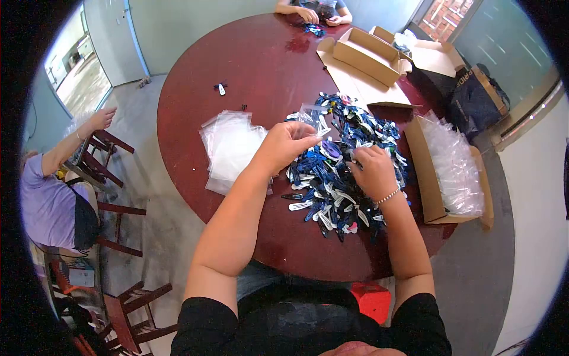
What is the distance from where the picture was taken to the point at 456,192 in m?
0.357

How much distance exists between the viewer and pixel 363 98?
0.550m

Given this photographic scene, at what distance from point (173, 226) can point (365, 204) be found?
119.9 centimetres

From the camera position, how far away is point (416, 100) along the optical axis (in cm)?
64.9

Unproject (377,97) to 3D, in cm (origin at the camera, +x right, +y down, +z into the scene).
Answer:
(27.8, -29.0, 56.6)

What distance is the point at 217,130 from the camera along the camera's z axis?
391mm

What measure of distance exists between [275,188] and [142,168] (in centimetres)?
136.9

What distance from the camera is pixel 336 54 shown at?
583 mm

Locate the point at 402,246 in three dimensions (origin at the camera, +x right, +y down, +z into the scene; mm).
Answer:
(201, 133, 300)

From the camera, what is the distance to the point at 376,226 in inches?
15.28

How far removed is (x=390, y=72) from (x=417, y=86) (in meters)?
0.244

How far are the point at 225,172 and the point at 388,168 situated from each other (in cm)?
33.3

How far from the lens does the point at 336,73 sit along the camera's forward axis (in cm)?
56.9

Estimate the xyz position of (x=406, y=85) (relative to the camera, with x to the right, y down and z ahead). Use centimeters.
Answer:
(51.3, -44.8, 68.3)

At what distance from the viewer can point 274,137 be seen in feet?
0.971

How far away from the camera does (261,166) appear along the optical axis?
285mm
